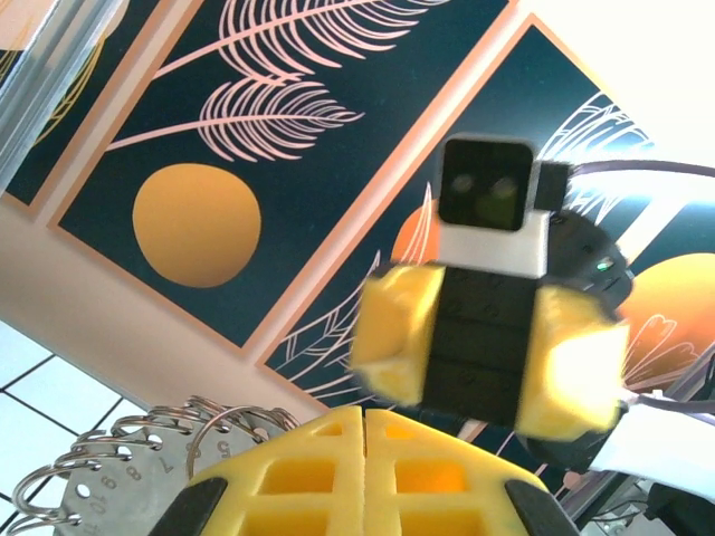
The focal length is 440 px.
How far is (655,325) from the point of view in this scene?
2.279ft

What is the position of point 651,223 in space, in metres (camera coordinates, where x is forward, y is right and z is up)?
(0.654, 0.443, 0.070)

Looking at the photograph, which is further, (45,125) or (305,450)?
(45,125)

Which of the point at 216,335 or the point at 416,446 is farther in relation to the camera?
the point at 216,335

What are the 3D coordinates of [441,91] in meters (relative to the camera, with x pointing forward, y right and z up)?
(0.595, 0.117, 0.243)

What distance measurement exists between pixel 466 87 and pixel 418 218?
0.614ft

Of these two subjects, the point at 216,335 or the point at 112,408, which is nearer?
the point at 112,408

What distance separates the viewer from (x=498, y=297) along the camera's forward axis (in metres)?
0.199

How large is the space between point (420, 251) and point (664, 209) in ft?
1.210

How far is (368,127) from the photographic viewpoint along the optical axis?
60.2 centimetres

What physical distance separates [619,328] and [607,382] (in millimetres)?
17

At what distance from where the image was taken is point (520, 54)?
589 mm

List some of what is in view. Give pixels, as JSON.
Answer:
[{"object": "keyring", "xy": [123, 470]}]

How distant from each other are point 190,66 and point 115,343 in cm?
40.3

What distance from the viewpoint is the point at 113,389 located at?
589 millimetres

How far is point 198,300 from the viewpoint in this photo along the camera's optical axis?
647 mm

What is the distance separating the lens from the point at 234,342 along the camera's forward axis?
66.5cm

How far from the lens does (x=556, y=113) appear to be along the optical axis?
609 millimetres
